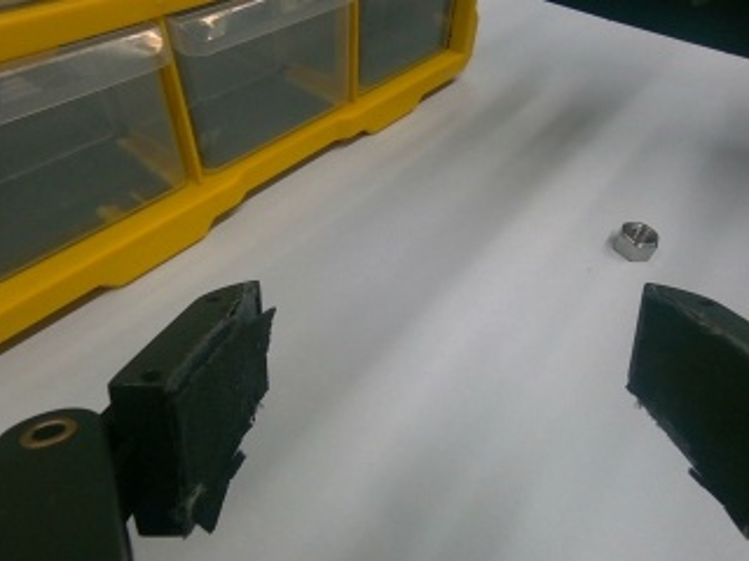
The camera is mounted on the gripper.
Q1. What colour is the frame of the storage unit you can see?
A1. Yellow

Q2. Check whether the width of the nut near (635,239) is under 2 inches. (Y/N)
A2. Y.

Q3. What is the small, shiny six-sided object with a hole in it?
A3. It is a hex nut.

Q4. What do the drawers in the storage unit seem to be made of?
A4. Clear plastic

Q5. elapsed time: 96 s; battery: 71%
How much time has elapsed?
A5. 96 s

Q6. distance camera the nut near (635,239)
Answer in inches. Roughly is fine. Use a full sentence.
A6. The camera sees the nut near (635,239) at a depth of 11 inches.

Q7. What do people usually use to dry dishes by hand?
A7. A tea towel

